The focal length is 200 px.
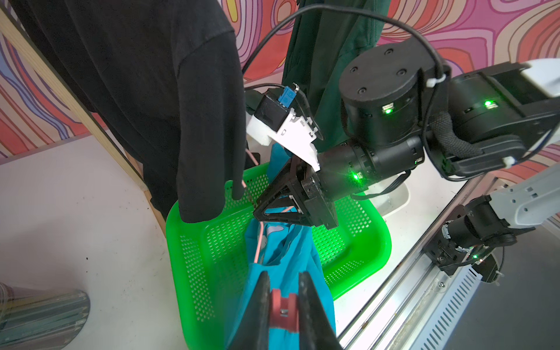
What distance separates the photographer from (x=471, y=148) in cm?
16.4

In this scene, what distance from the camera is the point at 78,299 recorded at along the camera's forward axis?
12.82 inches

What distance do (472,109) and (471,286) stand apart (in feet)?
1.512

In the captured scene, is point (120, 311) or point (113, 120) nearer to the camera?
point (113, 120)

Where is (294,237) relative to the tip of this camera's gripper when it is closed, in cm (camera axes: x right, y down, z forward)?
(2.3, 5.7, 24.7)

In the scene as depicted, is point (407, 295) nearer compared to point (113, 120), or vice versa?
point (113, 120)

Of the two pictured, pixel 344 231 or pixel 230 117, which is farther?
pixel 344 231

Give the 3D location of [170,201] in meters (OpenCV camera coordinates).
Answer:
(-0.235, 0.058, 0.416)

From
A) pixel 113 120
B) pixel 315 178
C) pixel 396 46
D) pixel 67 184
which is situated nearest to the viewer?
pixel 396 46

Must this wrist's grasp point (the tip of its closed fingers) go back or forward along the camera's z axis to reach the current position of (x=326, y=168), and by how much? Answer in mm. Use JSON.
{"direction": "forward", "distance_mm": 121}

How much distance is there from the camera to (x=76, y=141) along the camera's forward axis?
519mm

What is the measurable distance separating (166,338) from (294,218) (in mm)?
310

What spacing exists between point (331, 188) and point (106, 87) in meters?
0.323

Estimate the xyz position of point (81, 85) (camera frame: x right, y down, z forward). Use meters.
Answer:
(-0.261, -0.106, 0.255)

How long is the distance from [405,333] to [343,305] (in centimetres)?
12.2

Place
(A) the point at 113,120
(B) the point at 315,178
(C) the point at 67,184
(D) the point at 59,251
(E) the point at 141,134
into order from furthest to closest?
(C) the point at 67,184 > (D) the point at 59,251 > (E) the point at 141,134 > (A) the point at 113,120 > (B) the point at 315,178

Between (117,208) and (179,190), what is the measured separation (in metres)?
0.317

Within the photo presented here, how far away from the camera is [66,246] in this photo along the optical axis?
15.24 inches

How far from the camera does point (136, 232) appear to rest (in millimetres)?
413

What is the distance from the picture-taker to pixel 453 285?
0.427m

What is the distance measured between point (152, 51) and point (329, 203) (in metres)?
0.235

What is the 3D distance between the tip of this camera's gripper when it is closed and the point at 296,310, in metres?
0.017

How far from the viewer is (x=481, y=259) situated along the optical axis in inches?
18.28

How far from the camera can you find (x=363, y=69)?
0.169m

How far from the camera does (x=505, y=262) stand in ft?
1.530

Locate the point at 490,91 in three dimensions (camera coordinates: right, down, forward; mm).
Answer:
(186, -67, 173)

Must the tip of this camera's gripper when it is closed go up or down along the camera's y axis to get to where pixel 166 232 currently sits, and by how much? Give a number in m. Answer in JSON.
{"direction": "down", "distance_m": 0.045}
